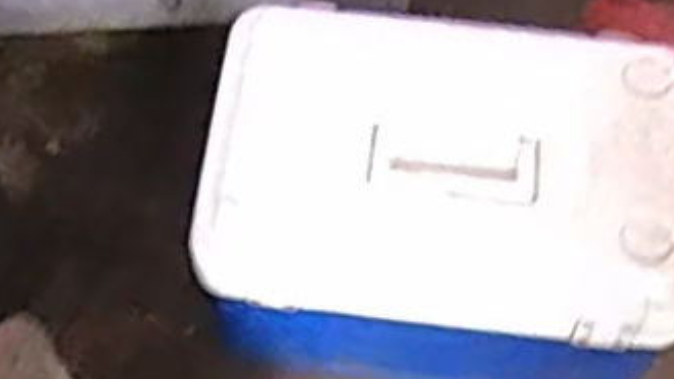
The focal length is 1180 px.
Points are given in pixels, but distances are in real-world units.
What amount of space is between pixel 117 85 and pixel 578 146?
64.9 cm

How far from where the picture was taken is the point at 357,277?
1.142m

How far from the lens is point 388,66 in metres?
1.151

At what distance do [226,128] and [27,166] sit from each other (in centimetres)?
47.7

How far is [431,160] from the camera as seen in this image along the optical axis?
1128mm

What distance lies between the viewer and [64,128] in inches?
59.72

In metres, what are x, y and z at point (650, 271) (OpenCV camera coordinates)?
(0.287, 0.075, 1.098)

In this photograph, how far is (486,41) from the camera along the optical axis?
1.185 meters

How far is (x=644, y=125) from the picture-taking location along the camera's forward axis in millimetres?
1124

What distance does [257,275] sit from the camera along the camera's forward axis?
1.150m

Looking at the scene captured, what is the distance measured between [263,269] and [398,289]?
13.2 cm

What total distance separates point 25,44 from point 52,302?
0.332 metres

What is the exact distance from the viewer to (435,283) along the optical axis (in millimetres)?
1137

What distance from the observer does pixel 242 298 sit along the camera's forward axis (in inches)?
45.56

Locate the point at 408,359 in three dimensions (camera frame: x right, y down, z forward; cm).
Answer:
(7.7, 18.3, 128.0)

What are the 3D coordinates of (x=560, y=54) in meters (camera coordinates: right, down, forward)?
(0.221, -0.135, 1.180)

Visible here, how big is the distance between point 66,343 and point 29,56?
371 millimetres

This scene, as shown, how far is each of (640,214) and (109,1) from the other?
2.330 feet
